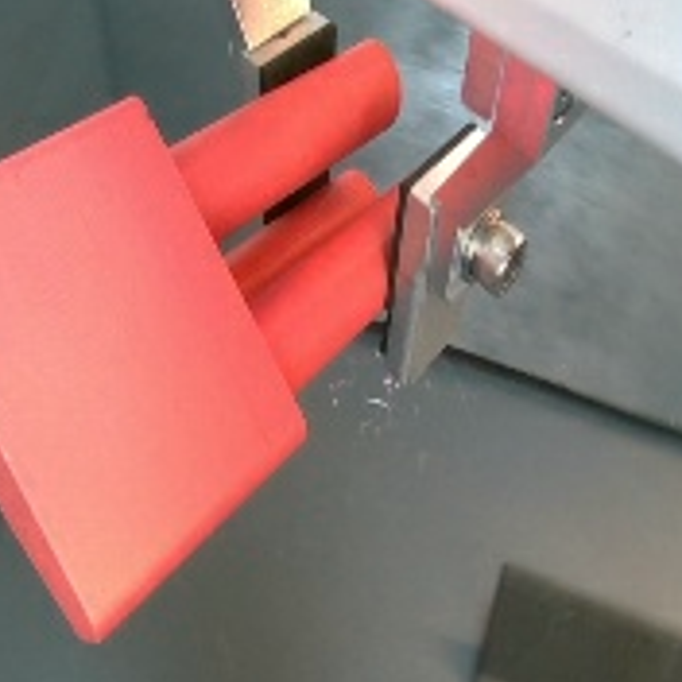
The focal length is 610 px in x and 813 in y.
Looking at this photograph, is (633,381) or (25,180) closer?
(25,180)

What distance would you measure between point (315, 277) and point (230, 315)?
25 millimetres

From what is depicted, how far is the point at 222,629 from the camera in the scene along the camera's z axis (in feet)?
0.913

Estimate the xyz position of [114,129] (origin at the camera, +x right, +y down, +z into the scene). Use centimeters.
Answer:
(-3.7, -2.6, 9.8)

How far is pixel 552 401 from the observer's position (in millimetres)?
377

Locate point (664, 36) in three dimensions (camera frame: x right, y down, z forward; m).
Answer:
(0.032, -0.023, 0.064)

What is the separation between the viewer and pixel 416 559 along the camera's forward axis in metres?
0.310

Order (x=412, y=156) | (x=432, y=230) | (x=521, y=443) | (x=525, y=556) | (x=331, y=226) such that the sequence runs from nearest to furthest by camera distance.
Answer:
(x=432, y=230)
(x=331, y=226)
(x=525, y=556)
(x=521, y=443)
(x=412, y=156)

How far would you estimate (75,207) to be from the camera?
92 millimetres

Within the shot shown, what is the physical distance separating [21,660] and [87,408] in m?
0.227

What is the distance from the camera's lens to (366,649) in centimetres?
28.2

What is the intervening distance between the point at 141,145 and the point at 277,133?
33 mm

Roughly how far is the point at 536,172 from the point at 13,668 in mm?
341

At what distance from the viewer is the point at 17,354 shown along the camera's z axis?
3.28 inches

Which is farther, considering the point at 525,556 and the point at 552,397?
the point at 552,397

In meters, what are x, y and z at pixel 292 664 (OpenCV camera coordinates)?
(-0.022, 0.113, 0.274)

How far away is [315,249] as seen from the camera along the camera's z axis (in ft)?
0.418

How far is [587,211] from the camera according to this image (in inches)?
14.52

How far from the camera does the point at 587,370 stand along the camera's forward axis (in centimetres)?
36.9

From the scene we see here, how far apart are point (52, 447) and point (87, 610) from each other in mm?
18

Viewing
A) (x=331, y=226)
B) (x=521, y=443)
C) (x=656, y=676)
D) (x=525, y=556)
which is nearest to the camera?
(x=331, y=226)

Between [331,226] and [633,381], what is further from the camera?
[633,381]

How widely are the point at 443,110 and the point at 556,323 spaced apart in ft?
0.385
